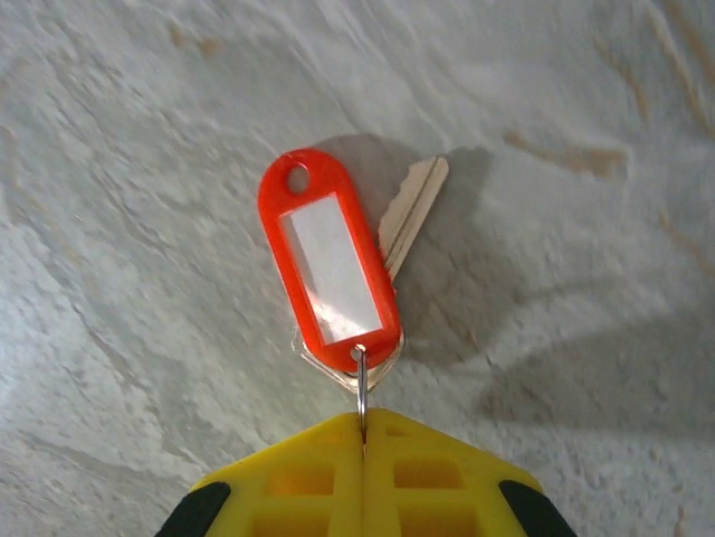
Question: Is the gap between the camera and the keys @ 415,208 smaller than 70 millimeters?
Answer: No.

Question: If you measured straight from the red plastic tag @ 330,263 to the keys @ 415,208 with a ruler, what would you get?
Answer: 21 millimeters.

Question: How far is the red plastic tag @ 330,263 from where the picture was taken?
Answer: 93 millimeters.

